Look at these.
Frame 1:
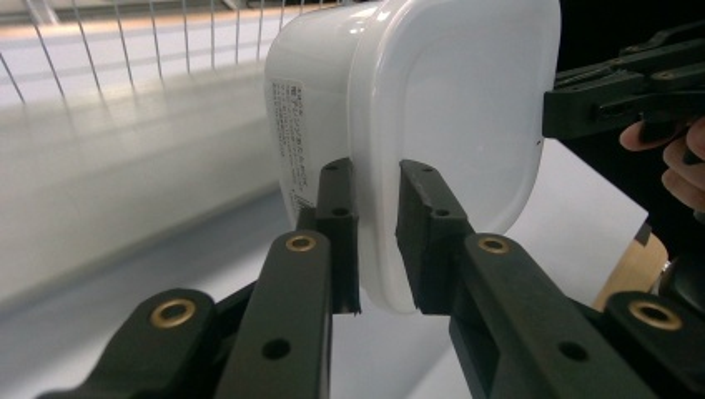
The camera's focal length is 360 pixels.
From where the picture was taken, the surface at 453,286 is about 8 cm away.
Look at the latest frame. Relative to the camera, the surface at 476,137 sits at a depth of 17 cm.
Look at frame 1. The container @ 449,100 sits 15 cm from the camera.
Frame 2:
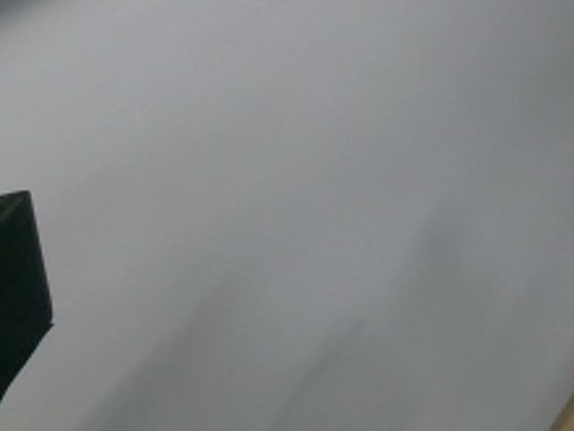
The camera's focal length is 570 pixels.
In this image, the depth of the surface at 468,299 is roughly 14 cm.
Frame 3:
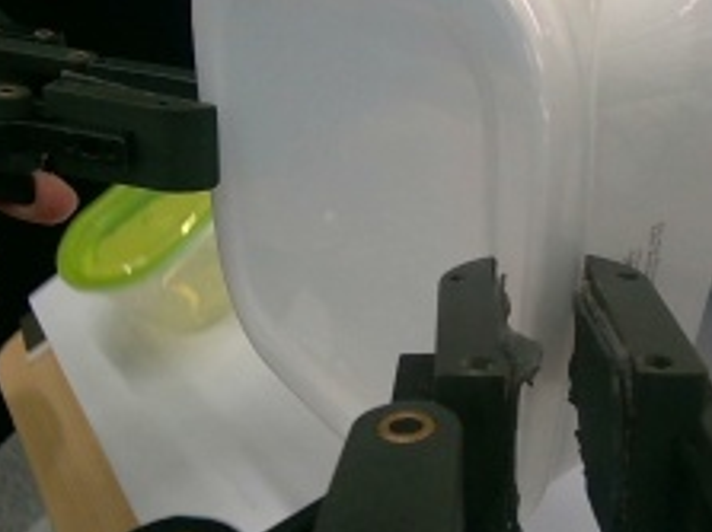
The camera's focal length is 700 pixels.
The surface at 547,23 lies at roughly 9 cm from the camera.
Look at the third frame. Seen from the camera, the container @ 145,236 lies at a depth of 42 cm.
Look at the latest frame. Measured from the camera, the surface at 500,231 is 11 cm away.
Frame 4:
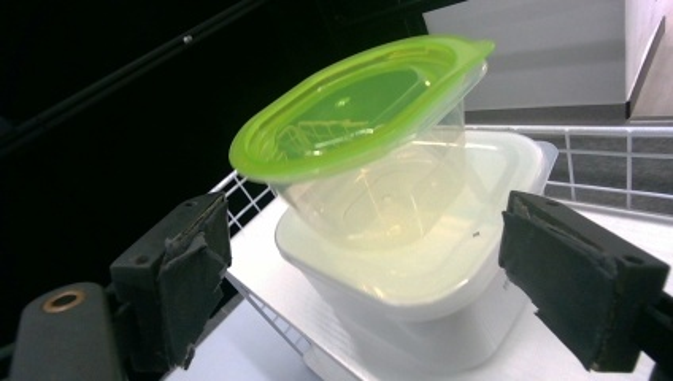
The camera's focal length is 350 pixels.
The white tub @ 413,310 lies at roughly 13 cm from the camera.
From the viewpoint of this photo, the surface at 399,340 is 17 cm away.
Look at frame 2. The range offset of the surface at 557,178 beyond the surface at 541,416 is 3 cm.
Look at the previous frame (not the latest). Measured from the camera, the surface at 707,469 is 6 cm away.
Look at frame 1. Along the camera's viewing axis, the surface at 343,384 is 23 cm out.
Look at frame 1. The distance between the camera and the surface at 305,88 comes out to 14 cm.
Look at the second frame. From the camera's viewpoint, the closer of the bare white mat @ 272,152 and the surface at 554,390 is the surface at 554,390.
